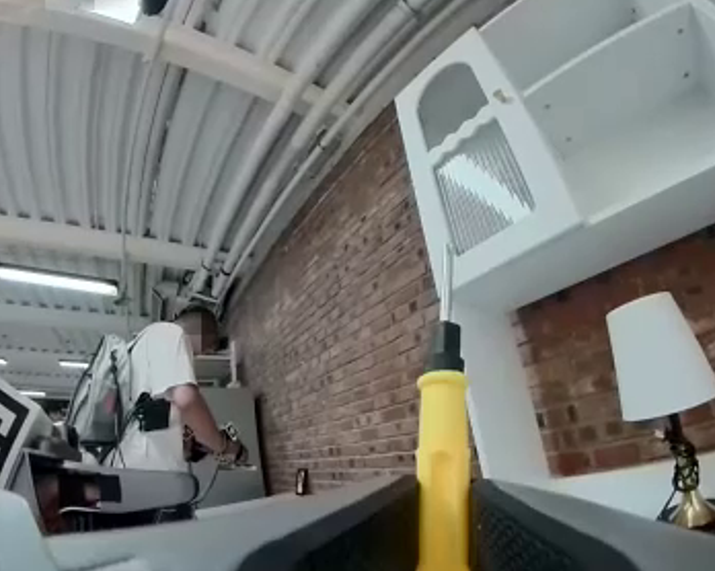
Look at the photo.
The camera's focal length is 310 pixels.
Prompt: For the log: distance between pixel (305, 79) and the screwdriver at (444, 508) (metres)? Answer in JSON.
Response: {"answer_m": 1.67}

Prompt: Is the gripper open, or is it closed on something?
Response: The gripper is closed around a yellow and black handle.

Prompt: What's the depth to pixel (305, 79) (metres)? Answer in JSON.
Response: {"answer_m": 1.37}

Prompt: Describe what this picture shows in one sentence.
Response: A gripper holds a yellow-handled screwdriver upright in a room with a brick wall, a white cabinet, a lamp and a person in a white shirt working in the background.

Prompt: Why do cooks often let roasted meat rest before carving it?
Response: Resting helps the meat hold on to more of its juices when it is cut.

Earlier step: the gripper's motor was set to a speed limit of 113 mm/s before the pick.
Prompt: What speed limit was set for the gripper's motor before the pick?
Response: The speed limit was set to 113 mm/s.

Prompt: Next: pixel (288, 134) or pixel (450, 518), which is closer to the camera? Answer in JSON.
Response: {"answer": "pixel (450, 518)"}

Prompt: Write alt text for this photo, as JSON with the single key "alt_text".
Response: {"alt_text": "A gripper holding a yellow screwdriver in front of a brick wall, with a white cabinet and a lamp on the right and a person in a white shirt on the left."}

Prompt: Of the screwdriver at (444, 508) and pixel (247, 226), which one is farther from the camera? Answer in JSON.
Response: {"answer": "pixel (247, 226)"}

